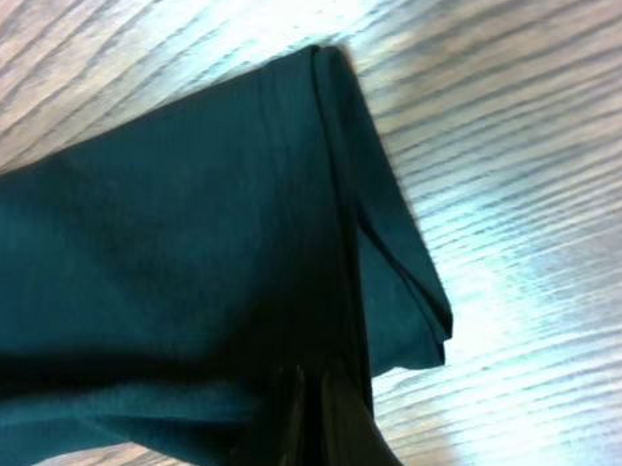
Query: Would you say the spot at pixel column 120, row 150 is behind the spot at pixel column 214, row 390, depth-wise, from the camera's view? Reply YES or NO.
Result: NO.
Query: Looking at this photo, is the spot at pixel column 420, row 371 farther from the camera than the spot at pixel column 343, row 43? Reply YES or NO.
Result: YES.
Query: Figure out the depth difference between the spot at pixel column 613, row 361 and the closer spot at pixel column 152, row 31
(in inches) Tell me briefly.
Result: Around 1.9 inches, I think.
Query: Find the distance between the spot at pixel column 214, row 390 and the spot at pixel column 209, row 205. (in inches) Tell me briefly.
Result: ~4.1 inches
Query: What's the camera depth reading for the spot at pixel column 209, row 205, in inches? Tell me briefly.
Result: Looks like 7.6 inches.
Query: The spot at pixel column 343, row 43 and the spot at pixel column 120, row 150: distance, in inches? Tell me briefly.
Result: Roughly 4.2 inches in a straight line.
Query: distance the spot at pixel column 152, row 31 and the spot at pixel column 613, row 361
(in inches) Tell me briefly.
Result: Around 10.4 inches, point to point.
